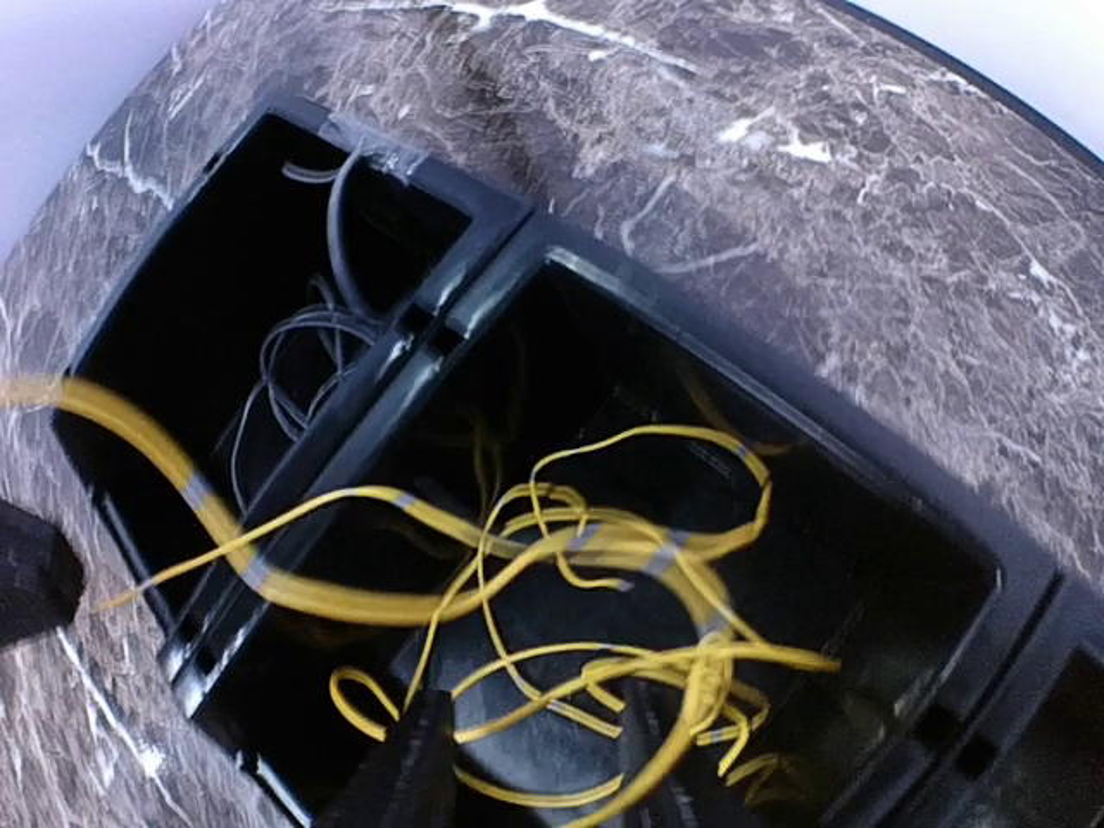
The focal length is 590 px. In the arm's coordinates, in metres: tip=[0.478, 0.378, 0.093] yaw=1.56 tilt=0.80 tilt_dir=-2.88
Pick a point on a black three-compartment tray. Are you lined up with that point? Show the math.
Black three-compartment tray: at (959, 716)
Where the gripper would land, going straight down: (603, 672)
Offset right in the picture ~ 0.071 m
Offset up in the picture ~ -0.003 m
Picture right, in the arm's axes = (cos(yaw), sin(yaw)) = (cos(1.56), sin(1.56)) = (0.011, 1.000)
Picture up, in the arm's axes = (-sin(yaw), cos(yaw)) = (-1.000, 0.011)
Move = offset right * picture right + offset up * picture up = 0.071 * (0.011, 1.000) + (-0.003) * (-1.000, 0.011) = (0.004, 0.071) m
Target = tip + move = (0.478, 0.378) + (0.004, 0.071) = (0.482, 0.449) m
Distance to move = sqrt(0.004**2 + 0.071**2) = 0.071 m
Lined up (within 0.02 m)? 0.071 >= 0.02, so no
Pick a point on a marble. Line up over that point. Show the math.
Marble: at (790, 163)
Where the gripper would land, going straight down: (603, 672)
Offset right in the picture ~ 0.077 m
Offset up in the picture ~ 0.166 m
Picture right, in the arm's axes = (cos(yaw), sin(yaw)) = (cos(1.56), sin(1.56)) = (0.011, 1.000)
Picture up, in the arm's axes = (-sin(yaw), cos(yaw)) = (-1.000, 0.011)
Move = offset right * picture right + offset up * picture up = 0.077 * (0.011, 1.000) + 0.166 * (-1.000, 0.011) = (-0.165, 0.079) m
Target = tip + move = (0.478, 0.378) + (-0.165, 0.079) = (0.313, 0.457) m
Distance to move = sqrt((-0.165)**2 + 0.079**2) = 0.183 m
Already lined up (within 0.02 m)? 0.183 >= 0.02, so no
